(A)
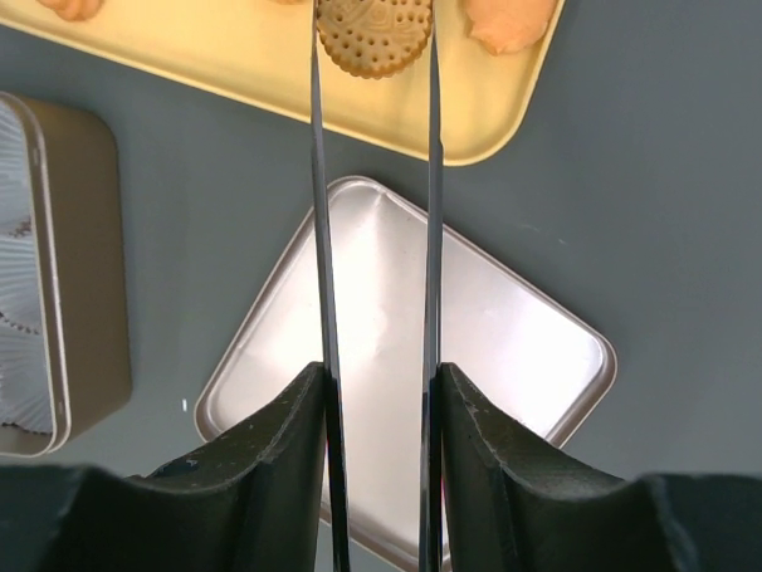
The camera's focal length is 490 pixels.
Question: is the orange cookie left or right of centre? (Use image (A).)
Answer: Right

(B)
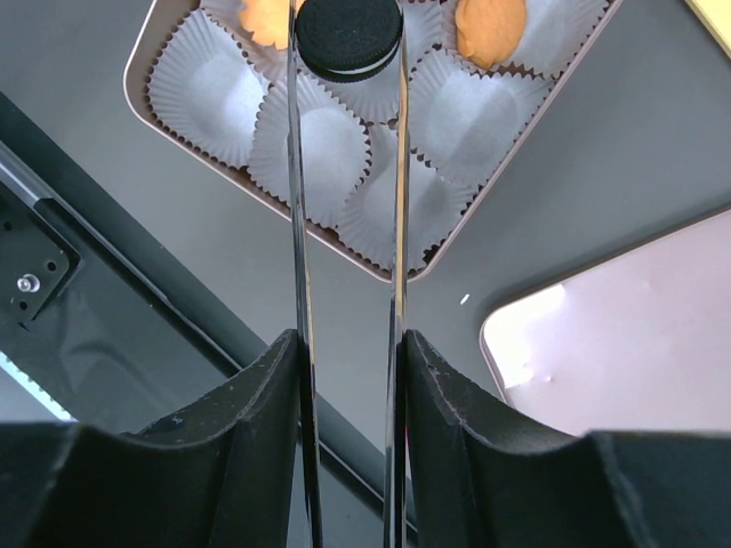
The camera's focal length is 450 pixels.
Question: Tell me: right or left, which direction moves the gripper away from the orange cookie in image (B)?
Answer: Left

